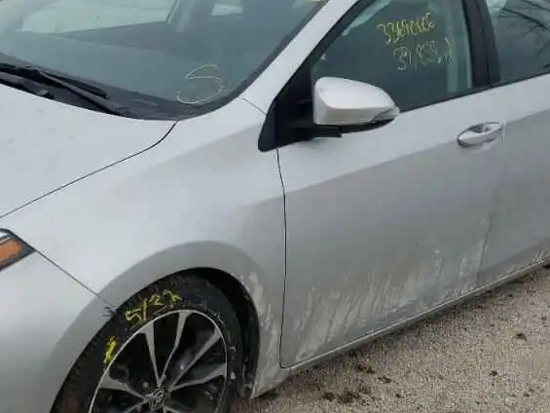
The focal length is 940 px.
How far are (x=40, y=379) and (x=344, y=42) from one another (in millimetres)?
1513

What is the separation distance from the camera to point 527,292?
14.9 ft

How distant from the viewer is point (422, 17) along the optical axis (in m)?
3.45

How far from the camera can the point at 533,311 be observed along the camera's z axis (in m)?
4.32

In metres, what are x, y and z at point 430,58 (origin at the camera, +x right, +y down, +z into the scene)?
(0.56, -0.53, 3.44)

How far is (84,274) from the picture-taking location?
2247 millimetres

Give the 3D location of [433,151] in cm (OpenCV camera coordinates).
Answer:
(54, -19, 328)

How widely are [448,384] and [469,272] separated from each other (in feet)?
1.41

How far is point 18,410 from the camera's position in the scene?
219 cm

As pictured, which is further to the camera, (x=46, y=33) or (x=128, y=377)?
(x=46, y=33)

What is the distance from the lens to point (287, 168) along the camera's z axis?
279 cm

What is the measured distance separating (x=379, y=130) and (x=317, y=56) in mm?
334

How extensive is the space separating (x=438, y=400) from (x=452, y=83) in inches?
44.8

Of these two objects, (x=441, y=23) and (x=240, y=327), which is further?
(x=441, y=23)

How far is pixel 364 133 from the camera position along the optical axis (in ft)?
10.0

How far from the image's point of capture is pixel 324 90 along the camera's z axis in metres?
2.79

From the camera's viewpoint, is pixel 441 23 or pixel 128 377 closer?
pixel 128 377

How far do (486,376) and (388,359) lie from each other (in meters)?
0.36

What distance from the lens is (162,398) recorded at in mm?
2589

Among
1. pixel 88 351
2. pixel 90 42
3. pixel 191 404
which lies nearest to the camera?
pixel 88 351

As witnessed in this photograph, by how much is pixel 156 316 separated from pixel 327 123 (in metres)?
0.78

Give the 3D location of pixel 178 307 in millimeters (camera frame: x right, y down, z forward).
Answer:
(-258, 268, 2502)

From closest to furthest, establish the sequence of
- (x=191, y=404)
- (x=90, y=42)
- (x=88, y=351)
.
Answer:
(x=88, y=351) → (x=191, y=404) → (x=90, y=42)
